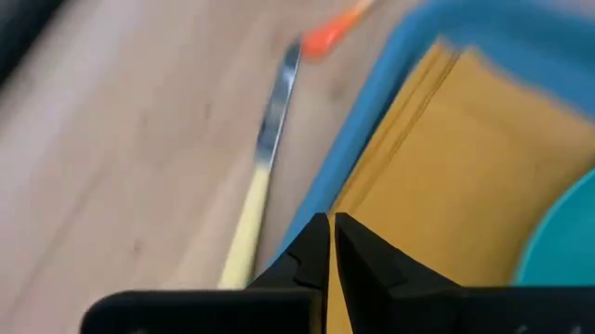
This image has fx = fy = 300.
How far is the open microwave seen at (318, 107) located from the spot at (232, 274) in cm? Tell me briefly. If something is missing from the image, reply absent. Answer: absent
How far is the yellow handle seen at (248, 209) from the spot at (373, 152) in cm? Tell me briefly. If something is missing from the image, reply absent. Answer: Close to 9.0 cm.
